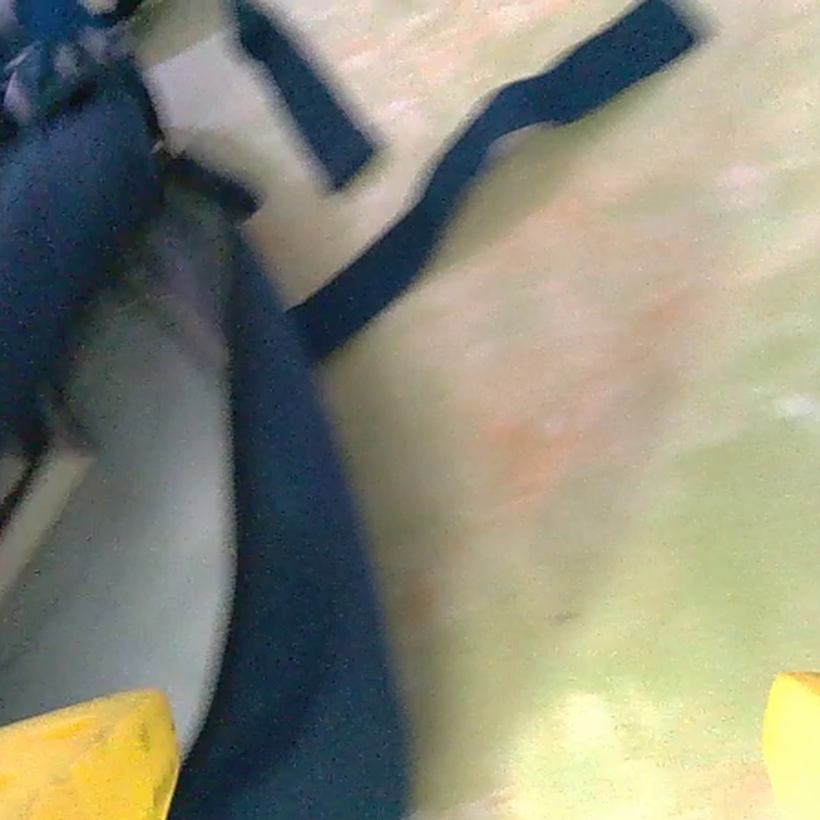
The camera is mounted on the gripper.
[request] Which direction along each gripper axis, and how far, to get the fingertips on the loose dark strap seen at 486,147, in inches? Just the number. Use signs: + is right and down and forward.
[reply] 0.3, -2.5, 6.5
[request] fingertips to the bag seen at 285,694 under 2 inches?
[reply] No
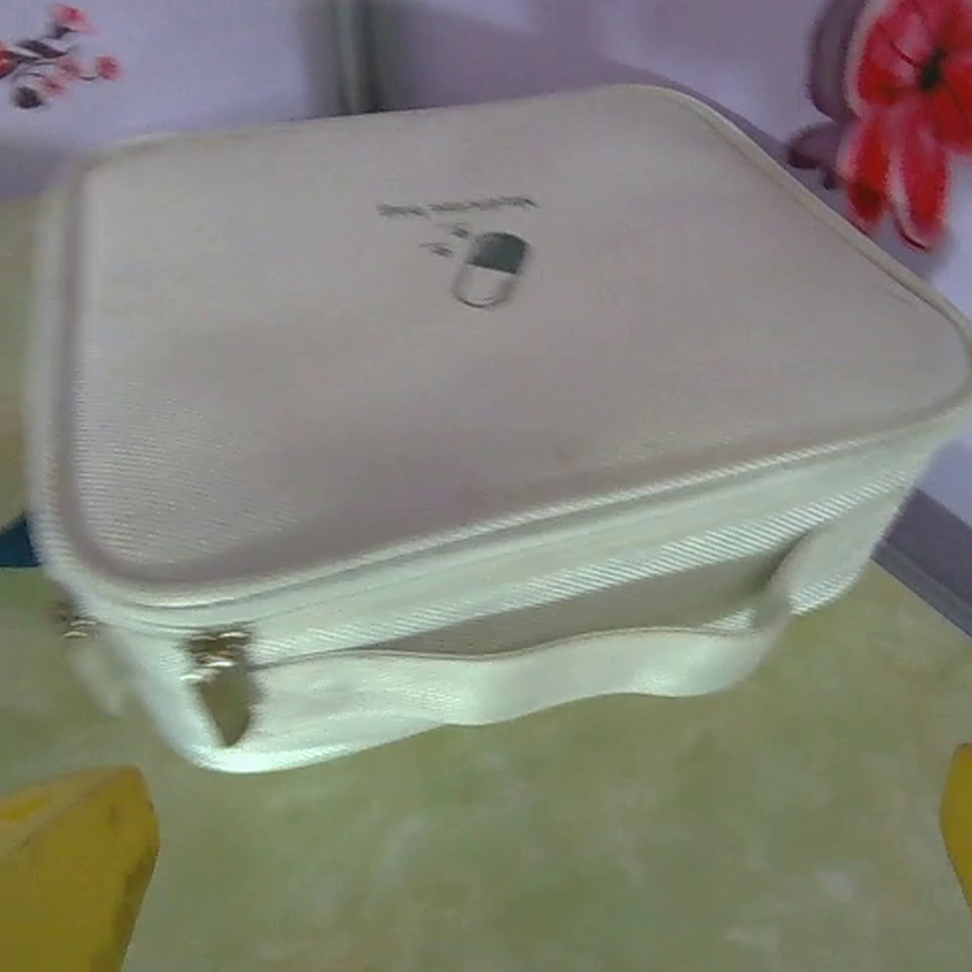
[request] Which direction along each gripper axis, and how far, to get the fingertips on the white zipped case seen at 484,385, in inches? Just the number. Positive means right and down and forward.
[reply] -0.5, -0.4, 5.0
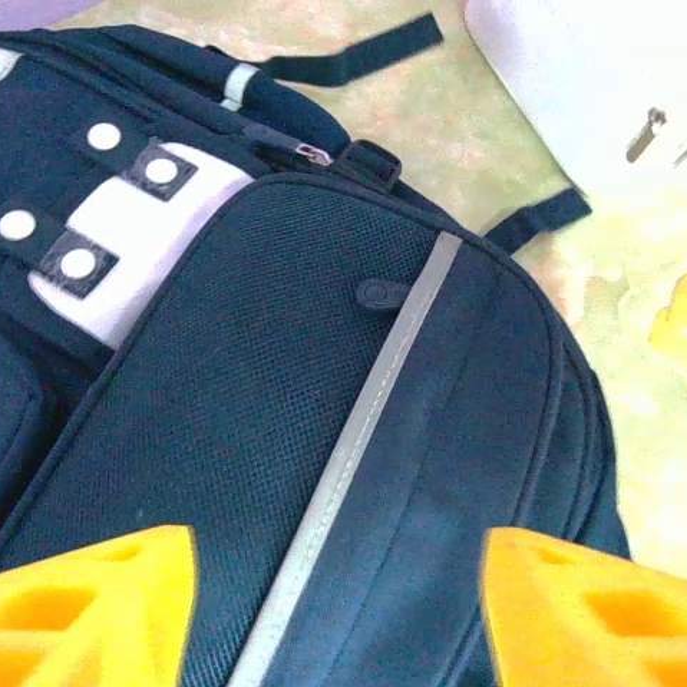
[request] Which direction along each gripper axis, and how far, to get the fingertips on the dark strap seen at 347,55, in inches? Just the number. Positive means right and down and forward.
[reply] 0.1, -2.2, 16.3
